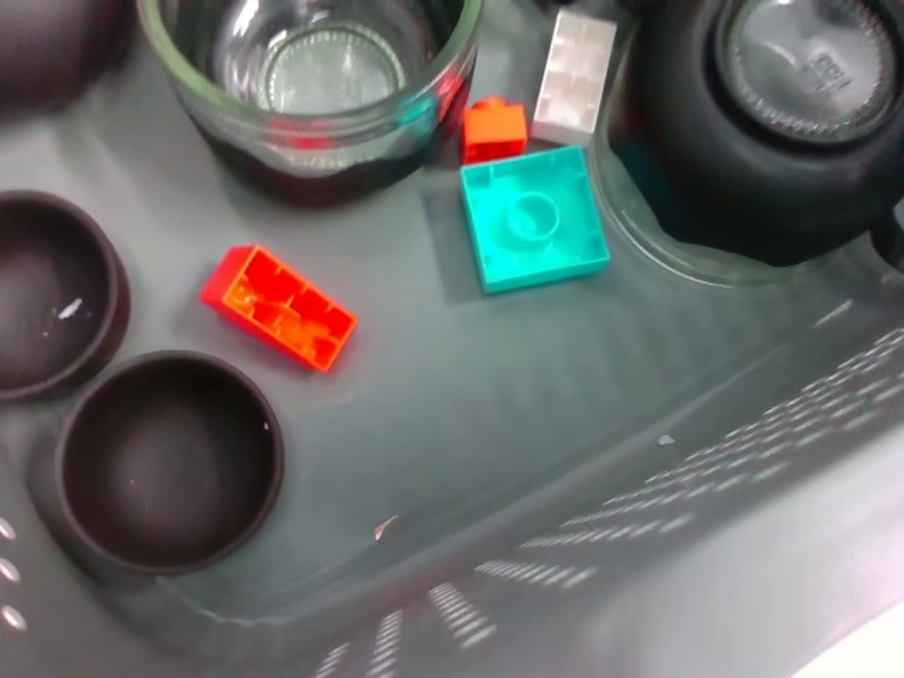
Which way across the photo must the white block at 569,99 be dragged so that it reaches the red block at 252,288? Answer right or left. Left
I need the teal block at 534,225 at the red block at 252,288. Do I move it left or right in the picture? Left
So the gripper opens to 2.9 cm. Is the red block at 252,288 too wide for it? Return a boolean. False
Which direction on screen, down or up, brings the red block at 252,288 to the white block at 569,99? Up
